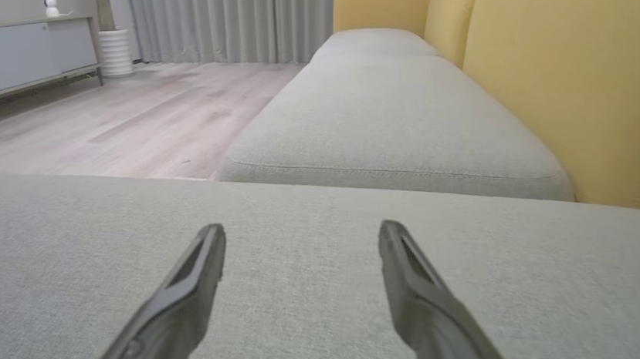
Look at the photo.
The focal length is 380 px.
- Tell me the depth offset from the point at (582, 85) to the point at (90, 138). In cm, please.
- 113.5 cm
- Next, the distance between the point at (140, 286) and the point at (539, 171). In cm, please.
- 55.4 cm
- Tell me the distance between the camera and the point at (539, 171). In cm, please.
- 57.3 cm
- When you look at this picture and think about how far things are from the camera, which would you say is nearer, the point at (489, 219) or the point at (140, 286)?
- The point at (140, 286)
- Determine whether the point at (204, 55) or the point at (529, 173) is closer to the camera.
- The point at (529, 173)
